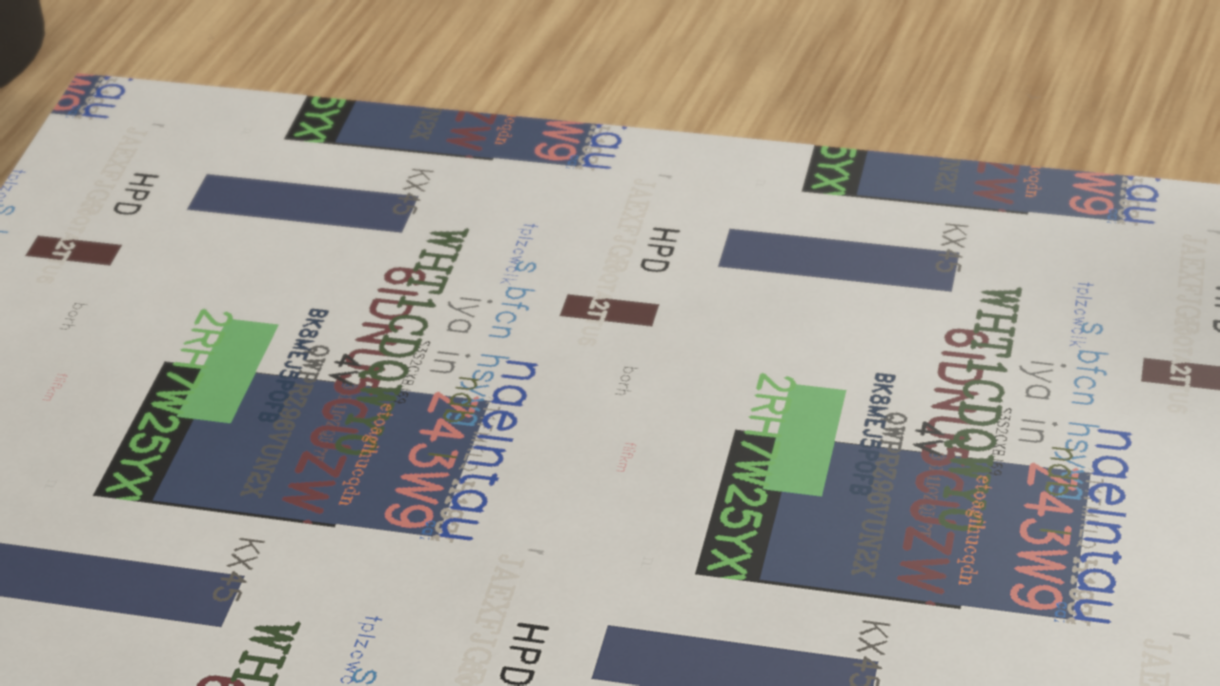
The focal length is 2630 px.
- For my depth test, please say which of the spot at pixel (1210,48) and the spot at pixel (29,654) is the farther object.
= spot at pixel (1210,48)
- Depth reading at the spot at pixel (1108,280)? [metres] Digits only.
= 0.435
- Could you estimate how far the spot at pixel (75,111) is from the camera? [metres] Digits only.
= 0.484
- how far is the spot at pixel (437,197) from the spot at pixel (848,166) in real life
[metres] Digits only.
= 0.072
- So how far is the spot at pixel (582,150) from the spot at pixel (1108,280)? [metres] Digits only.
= 0.097
